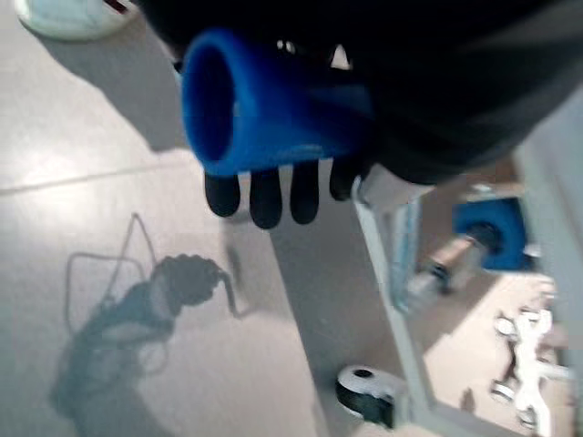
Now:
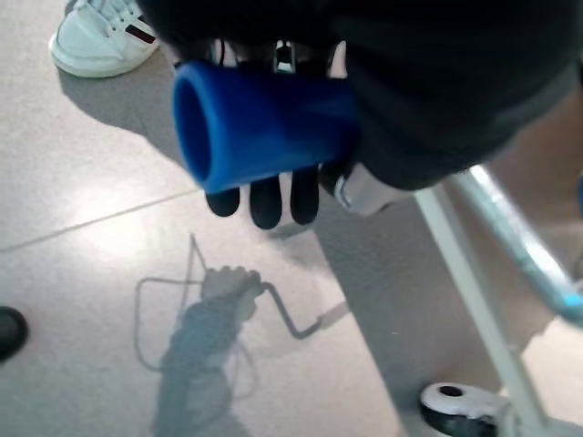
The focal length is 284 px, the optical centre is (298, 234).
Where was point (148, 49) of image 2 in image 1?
[121, 20]
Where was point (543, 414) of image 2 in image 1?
[432, 398]
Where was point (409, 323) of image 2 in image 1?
[338, 314]
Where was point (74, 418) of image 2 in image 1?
[6, 374]
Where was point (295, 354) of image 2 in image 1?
[232, 332]
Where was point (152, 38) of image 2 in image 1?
[124, 9]
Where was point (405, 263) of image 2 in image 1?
[343, 261]
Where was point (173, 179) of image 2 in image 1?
[131, 154]
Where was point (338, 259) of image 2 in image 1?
[284, 251]
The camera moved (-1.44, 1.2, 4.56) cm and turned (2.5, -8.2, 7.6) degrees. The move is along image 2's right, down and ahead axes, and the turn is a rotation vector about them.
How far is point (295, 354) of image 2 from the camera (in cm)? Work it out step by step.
Match in image 1: (232, 332)
Lens distortion: small
Corrected for the turn = (232, 332) rotated by (-2.5, 8.2, -7.6) degrees = (287, 349)
Shift in x = 287 - 295 = -8 px, too small to triangulate
Depth ≈ 45.8 cm
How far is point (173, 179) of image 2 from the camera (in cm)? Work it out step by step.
Match in image 1: (131, 154)
Lens distortion: small
Corrected for the turn = (131, 154) rotated by (-2.5, 8.2, -7.6) degrees = (176, 191)
Shift in y = 191 - 179 = 12 px
Pixels from centre = 191 - 234 = -43 px
Depth = (focal length * move down - pixels from centre * move ahead) / shift = (284 * 1.2 - (-43) * 4.56) / 12 = (340.8 - (-196.08)) / 12 = 536.88 / 12 = 44.7 cm
